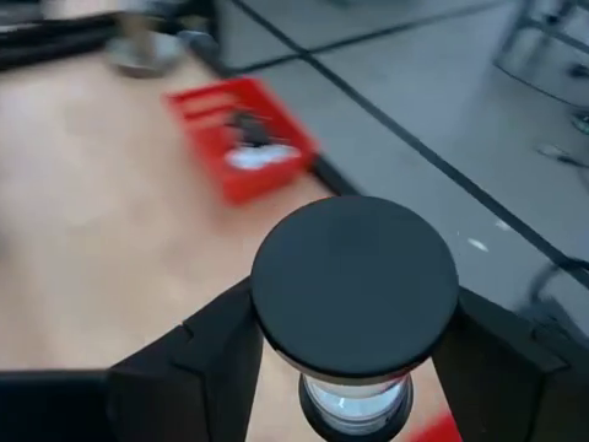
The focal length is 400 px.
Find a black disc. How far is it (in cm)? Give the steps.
Pixel: (355, 284)
Edge pixels: (252, 288), (458, 288)
Span in the image = 458 - 252 = 206 px
Physical span ≈ 4.3 cm
Distance from the camera = focal length * physical span / span in the image = 400 * 4.3 / 206 = 8.3 cm
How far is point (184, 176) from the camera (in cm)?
44.7
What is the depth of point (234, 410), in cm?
7.5
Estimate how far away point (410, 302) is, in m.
0.081
